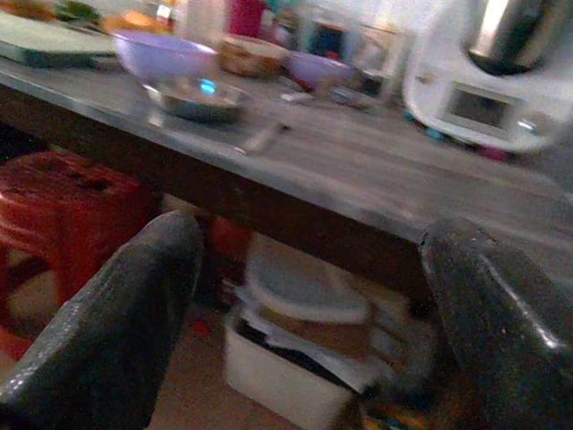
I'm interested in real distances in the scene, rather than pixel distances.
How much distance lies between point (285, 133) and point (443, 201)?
209 mm

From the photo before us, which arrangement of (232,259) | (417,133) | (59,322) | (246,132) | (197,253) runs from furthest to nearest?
(232,259)
(417,133)
(246,132)
(197,253)
(59,322)

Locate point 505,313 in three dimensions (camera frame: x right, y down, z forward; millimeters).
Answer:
(39, 18, 64)

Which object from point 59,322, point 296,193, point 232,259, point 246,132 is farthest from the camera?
point 232,259

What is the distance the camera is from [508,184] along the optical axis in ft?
1.608

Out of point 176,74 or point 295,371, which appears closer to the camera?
point 176,74

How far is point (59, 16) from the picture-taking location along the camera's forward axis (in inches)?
31.77

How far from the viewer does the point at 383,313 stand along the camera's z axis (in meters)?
0.783

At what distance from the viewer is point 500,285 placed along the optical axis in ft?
0.219

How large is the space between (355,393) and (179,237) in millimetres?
750

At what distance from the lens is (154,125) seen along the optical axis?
39.7 cm

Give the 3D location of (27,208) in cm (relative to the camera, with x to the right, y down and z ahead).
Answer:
(-45.2, -0.3, 63.1)

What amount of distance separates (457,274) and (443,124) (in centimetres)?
63.5

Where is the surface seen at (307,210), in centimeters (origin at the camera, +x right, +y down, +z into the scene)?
(2.0, 0.0, 34.4)

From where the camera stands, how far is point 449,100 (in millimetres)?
654

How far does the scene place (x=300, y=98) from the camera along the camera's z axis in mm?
690

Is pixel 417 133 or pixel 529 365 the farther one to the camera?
pixel 417 133

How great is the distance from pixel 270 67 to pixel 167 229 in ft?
2.441

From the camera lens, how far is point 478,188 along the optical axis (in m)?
0.443

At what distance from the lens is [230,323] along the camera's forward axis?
0.786 m

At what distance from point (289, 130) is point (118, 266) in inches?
17.32

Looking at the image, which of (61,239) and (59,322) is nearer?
(59,322)

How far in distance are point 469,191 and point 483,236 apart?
0.388 m
